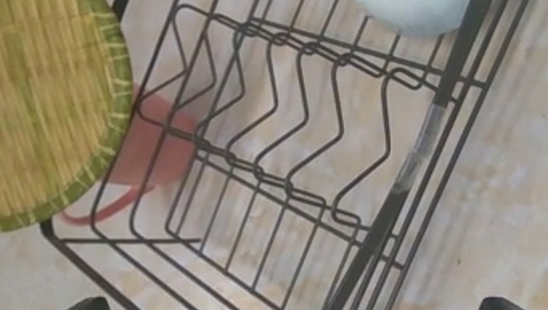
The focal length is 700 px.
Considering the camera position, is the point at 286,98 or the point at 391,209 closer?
the point at 391,209

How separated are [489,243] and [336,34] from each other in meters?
0.188

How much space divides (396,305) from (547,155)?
12.3cm

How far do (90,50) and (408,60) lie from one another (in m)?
0.195

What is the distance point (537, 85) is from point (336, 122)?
0.138 m

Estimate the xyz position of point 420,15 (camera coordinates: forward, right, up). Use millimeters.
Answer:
(382, 80, 75)

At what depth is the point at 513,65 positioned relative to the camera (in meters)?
0.391

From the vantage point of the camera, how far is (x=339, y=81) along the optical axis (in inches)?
18.74

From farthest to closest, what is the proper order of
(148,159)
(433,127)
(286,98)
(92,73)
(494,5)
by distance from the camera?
1. (148,159)
2. (286,98)
3. (92,73)
4. (494,5)
5. (433,127)

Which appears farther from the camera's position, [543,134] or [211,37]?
[211,37]

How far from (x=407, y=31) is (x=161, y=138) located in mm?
243

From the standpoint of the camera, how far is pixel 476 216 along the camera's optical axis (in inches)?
15.14

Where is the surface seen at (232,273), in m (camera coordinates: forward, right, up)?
(0.504, -0.030, -0.087)

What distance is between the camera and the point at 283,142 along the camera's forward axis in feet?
1.635

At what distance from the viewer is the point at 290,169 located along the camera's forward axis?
488 millimetres

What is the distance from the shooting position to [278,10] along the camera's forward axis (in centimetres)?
53.5

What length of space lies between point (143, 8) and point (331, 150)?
279mm

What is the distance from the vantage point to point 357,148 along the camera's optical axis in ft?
1.484

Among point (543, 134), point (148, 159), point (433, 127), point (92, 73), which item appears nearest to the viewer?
point (433, 127)

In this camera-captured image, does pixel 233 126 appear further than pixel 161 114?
No

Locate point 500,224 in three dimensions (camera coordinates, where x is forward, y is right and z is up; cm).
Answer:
(37.4, 12.5, -3.8)

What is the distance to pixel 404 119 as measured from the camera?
0.433 metres

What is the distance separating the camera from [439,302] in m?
0.387
